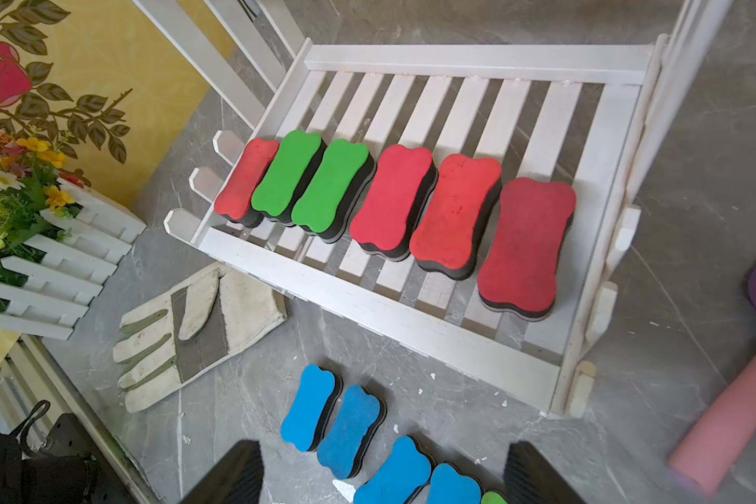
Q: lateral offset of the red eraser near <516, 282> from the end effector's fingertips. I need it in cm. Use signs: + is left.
-7.2
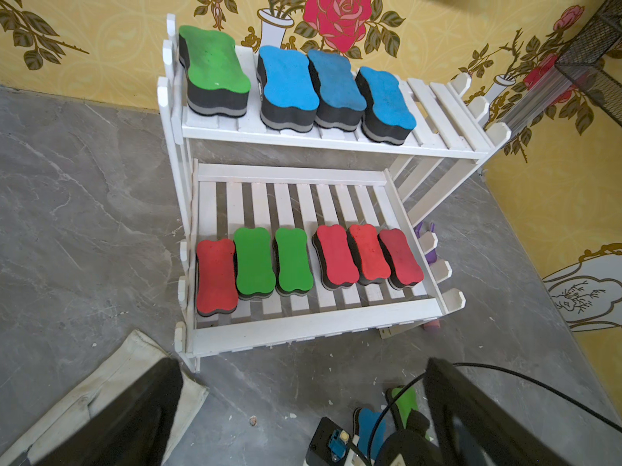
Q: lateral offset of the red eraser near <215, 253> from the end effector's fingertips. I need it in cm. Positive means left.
8.4
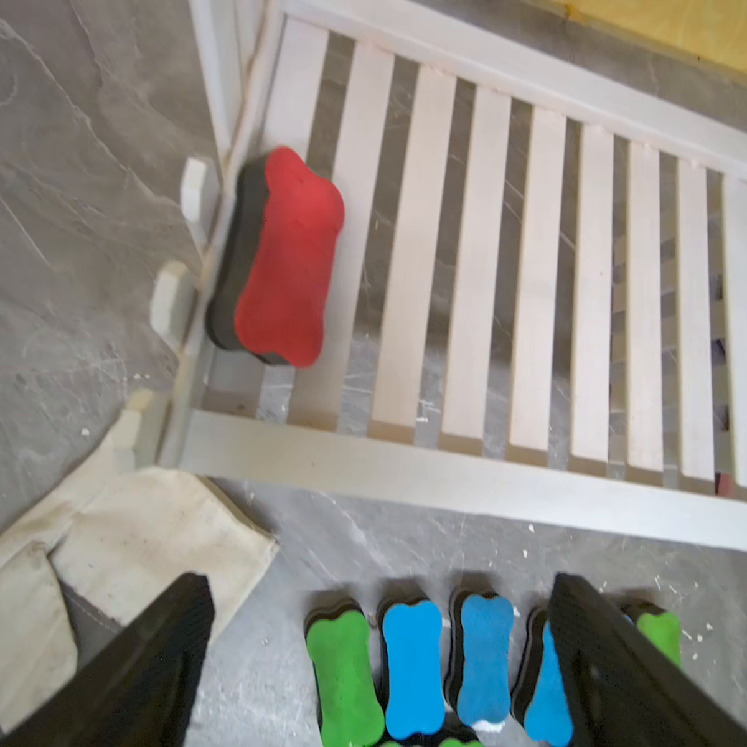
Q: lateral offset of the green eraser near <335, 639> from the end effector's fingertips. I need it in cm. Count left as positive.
2.3
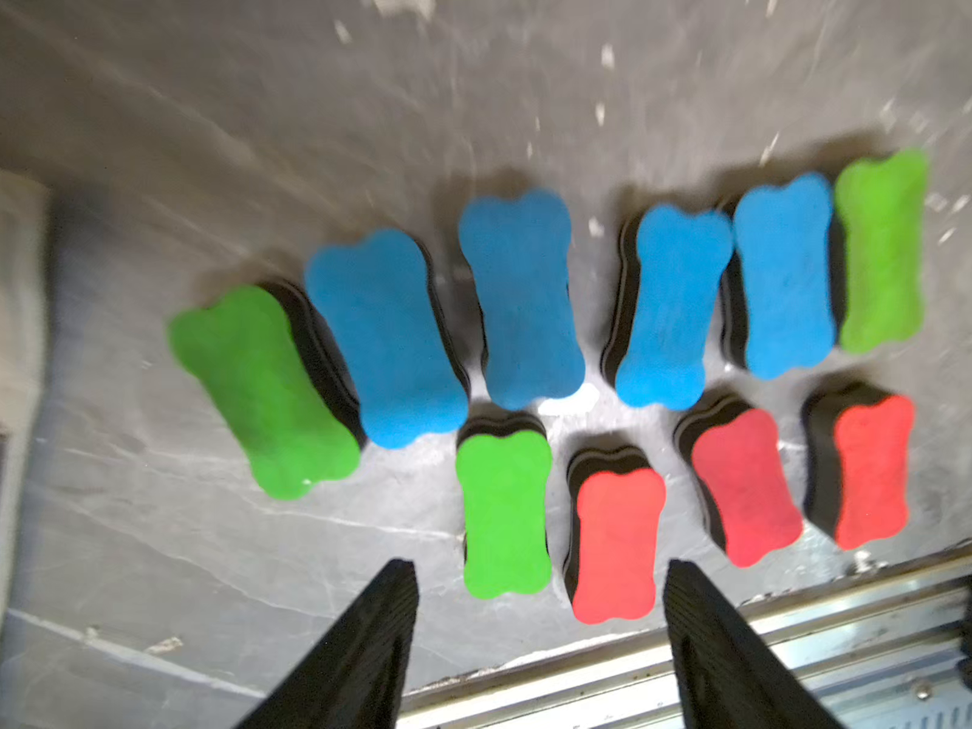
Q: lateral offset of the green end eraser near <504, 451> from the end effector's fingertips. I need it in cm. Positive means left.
1.1
